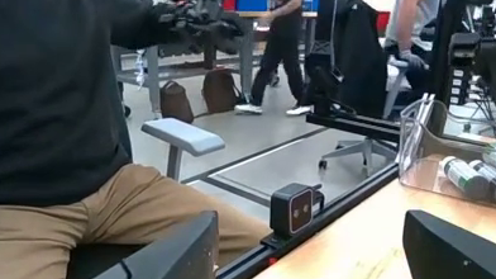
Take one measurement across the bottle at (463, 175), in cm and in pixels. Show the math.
Physical size ≈ 7.7 cm
Edge pixels: (445, 157), (485, 197)
Size in pixels = √((485 − 445)² + (197 − 157)²) = 57 px
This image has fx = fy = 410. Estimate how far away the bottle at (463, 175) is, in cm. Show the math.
Depth = focal length × physical size ÷ size in pixels = 410 × 7.7 ÷ 57 = 55.4 cm
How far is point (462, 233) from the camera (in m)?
0.088
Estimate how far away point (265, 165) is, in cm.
280.6
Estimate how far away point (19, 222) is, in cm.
65.3
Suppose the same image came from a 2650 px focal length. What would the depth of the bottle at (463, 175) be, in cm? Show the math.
Depth = focal length × physical size ÷ size in pixels = 2650 × 7.7 ÷ 57 = 358.0 cm
